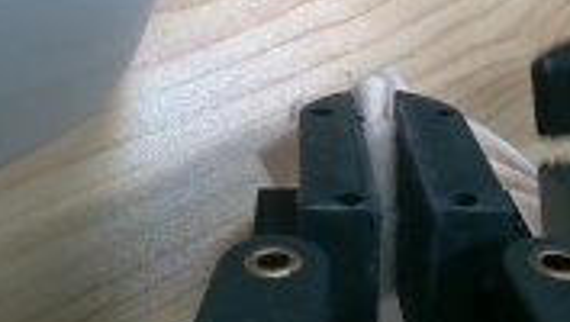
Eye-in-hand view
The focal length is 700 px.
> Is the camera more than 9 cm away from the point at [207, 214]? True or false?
True.
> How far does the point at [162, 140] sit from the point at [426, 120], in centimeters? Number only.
7.5
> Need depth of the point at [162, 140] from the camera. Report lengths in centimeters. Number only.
15.6
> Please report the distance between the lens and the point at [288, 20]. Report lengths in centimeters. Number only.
18.3
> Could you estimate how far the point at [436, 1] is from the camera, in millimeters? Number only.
206
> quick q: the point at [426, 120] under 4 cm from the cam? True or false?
False.
